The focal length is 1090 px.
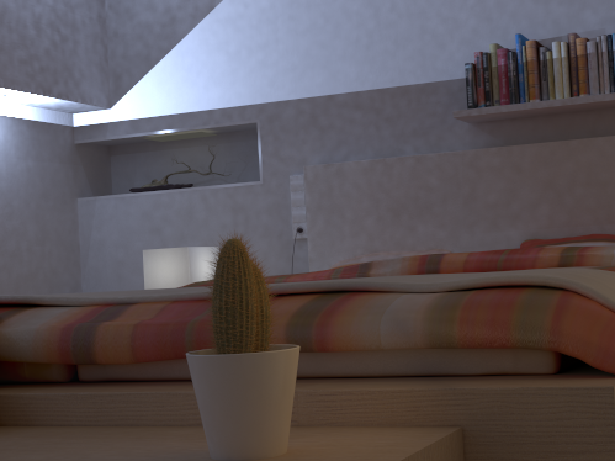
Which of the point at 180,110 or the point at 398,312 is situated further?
the point at 180,110

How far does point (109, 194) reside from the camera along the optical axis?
18.7ft

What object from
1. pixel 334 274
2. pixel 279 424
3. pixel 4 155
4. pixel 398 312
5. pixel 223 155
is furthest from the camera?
pixel 223 155

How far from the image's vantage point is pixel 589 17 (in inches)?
174

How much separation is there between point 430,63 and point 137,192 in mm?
1577

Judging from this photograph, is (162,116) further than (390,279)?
Yes

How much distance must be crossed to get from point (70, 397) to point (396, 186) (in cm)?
301

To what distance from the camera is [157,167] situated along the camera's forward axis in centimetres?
561

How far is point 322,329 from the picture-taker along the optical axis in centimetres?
168

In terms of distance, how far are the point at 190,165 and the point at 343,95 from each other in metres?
1.04

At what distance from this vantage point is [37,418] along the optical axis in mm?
1789

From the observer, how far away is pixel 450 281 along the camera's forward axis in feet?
5.68

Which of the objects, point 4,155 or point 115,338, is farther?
point 4,155

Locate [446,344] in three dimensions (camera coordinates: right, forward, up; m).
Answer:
(0.20, 1.60, -0.17)

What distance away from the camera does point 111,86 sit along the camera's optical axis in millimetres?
5372

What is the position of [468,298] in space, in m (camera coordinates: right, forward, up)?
(0.24, 1.64, -0.10)

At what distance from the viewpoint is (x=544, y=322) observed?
5.08ft

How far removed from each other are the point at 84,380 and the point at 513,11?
3.13m

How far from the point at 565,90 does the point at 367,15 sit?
1.02 meters

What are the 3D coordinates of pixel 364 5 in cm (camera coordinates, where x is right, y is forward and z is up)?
(25, 482, 99)

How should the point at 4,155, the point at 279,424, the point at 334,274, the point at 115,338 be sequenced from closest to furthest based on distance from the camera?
1. the point at 279,424
2. the point at 115,338
3. the point at 334,274
4. the point at 4,155

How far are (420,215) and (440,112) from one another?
0.46 meters

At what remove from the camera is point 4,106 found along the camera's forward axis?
501 cm
